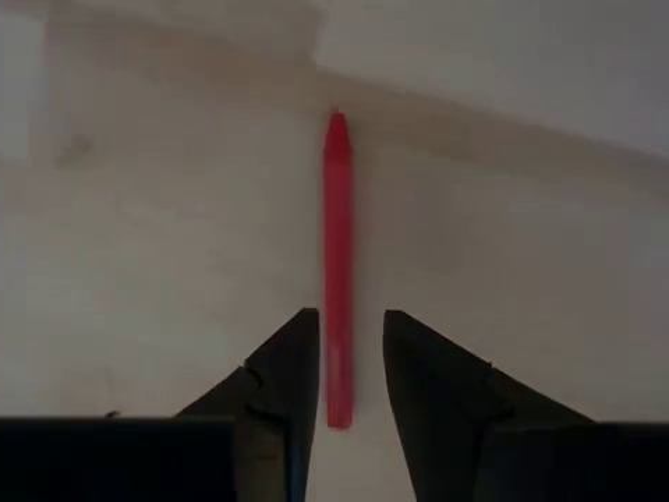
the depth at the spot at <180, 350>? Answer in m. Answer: 0.144
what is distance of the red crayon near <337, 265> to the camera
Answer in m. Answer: 0.129
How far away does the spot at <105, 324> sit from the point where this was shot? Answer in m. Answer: 0.146
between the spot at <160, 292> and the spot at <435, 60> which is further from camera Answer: spot at <160, 292>
